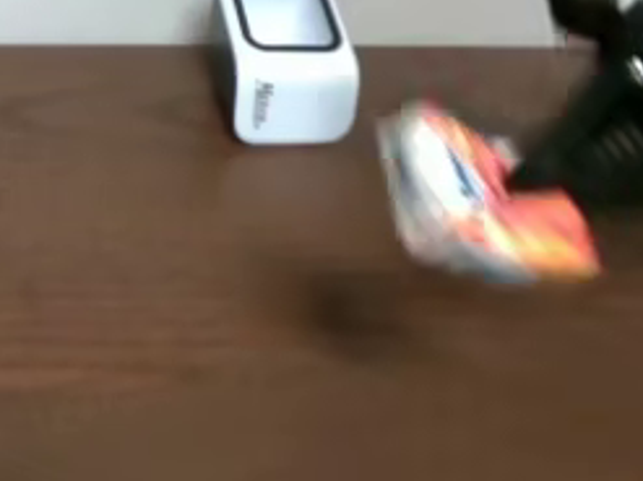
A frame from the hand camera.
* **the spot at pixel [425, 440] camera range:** 42 cm
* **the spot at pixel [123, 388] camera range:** 40 cm
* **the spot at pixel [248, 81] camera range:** 55 cm
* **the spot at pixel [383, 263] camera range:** 52 cm
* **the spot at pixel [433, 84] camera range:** 71 cm
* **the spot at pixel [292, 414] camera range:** 41 cm
